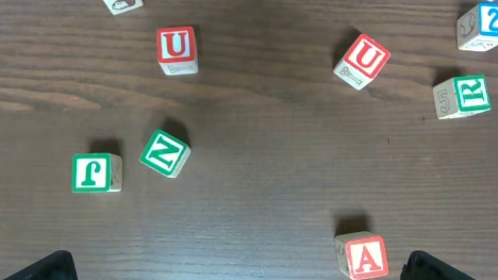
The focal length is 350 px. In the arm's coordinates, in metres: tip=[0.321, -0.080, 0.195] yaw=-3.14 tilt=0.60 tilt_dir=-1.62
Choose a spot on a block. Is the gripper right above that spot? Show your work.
Block: at (363, 257)
Where the gripper would land: (226, 222)
Gap right in the image: about 0.106 m
Gap up in the image: about -0.023 m
Image right, in the arm's axes = (cos(yaw), sin(yaw)) = (cos(-3.14), sin(-3.14)) = (-1.000, -0.002)
Image up, in the arm's axes = (-sin(yaw), cos(yaw)) = (0.002, -1.000)
Move = gap right * image right + gap up * image up = 0.106 * (-1.000, -0.002) + (-0.023) * (0.002, -1.000) = (-0.106, 0.023) m
New position = tip + move = (0.321, -0.080) + (-0.106, 0.023) = (0.215, -0.057) m
Length of the move = sqrt((-0.106)^2 + 0.023^2) = 0.108 m
Lined up (within 0.02 m)? 0.108 >= 0.02, so no
